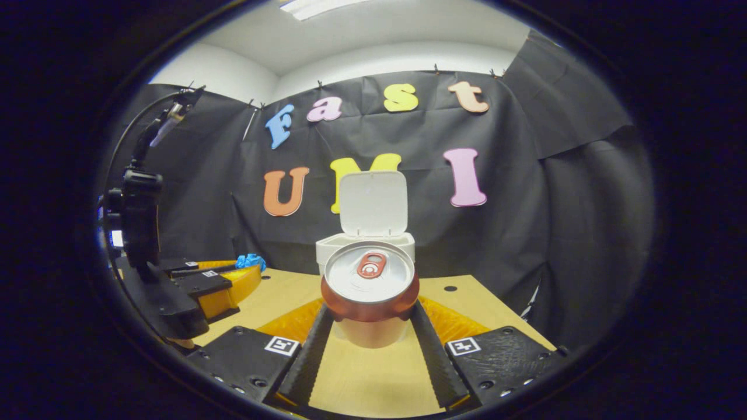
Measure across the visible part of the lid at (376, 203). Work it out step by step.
Actual size ~ 19.0 cm
Edge pixels: (339, 203), (407, 203)
Size in the image = 407 - 339 = 68 px
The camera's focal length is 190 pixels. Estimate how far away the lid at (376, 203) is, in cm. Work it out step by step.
Depth = focal length * actual size / size in the image = 190 * 19.0 / 68 = 53.1 cm
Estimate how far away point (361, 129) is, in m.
0.877
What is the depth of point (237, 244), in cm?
95.2
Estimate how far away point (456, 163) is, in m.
0.751
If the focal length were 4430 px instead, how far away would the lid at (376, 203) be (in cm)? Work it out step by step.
Depth = focal length * actual size / size in the image = 4430 * 19.0 / 68 = 1237.8 cm
